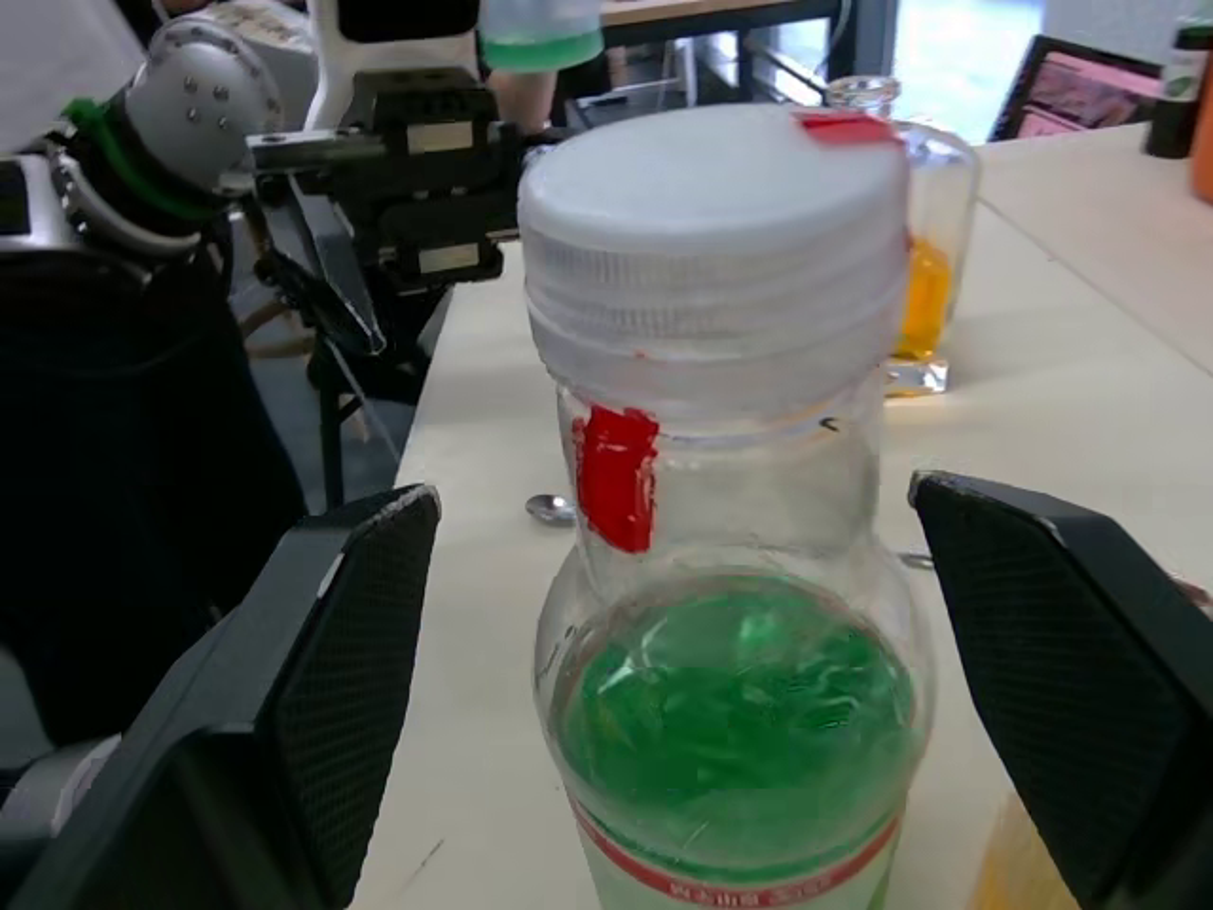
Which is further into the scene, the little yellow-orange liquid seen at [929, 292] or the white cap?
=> The little yellow-orange liquid
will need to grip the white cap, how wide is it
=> 3.5 centimetres
